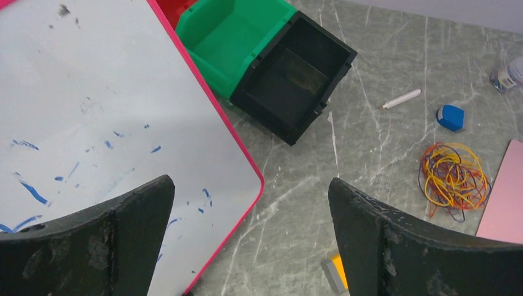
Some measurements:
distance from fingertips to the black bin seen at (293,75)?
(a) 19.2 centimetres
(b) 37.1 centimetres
b
